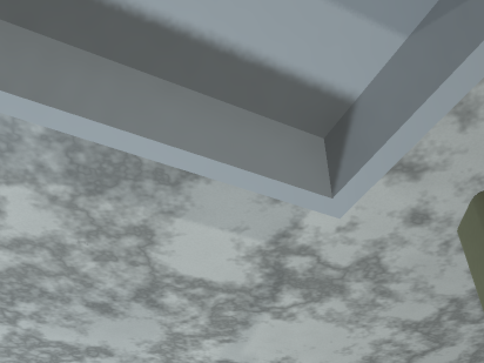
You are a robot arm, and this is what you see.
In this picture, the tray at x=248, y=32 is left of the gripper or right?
right
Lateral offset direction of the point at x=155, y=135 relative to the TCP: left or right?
left
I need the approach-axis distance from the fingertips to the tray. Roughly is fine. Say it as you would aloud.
five centimetres
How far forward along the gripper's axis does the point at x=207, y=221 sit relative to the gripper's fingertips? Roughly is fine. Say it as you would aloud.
six centimetres
